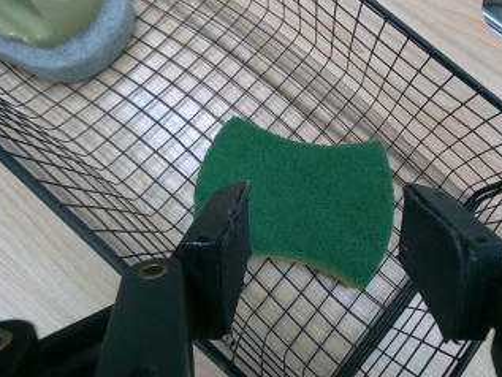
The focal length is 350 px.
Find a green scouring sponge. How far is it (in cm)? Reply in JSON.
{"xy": [311, 200], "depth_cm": 17.2}
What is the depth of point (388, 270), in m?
0.192
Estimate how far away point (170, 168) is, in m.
0.199
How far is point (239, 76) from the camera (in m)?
0.217
